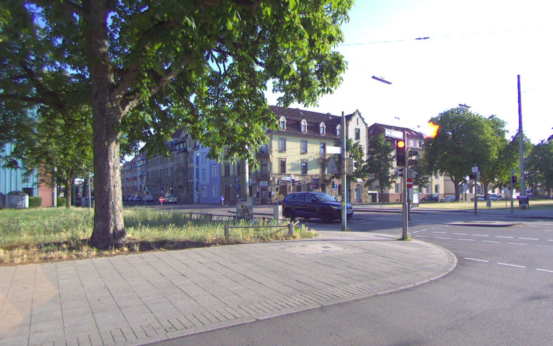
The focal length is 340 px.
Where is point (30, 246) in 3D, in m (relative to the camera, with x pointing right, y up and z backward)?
(-5.11, -1.46, -6.80)

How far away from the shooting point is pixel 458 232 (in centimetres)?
1273

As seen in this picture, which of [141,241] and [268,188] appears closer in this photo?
[141,241]

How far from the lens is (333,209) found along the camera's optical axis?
60.4 feet

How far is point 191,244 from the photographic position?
8.06 meters

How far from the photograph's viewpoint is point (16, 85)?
9632mm

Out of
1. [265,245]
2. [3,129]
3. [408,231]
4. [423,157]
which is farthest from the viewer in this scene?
[423,157]

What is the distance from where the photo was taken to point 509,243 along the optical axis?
10136 mm

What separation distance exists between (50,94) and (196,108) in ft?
14.9

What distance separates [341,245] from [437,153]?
57.7 metres

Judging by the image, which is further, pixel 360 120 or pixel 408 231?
pixel 360 120

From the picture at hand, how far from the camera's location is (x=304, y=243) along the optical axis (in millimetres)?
8680

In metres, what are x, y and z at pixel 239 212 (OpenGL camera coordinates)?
(-1.53, -1.55, -13.78)

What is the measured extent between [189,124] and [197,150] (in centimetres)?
6253

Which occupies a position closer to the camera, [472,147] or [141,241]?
[141,241]

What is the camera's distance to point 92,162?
24.5ft

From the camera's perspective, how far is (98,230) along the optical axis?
7.39 meters

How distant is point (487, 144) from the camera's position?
56.8 meters

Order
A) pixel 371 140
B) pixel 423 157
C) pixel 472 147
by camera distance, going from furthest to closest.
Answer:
pixel 423 157 > pixel 472 147 > pixel 371 140

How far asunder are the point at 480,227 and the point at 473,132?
50.7 meters

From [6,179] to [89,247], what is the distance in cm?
3997

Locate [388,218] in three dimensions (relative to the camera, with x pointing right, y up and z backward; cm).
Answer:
(586, -233, -1812)

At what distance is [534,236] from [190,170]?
238ft
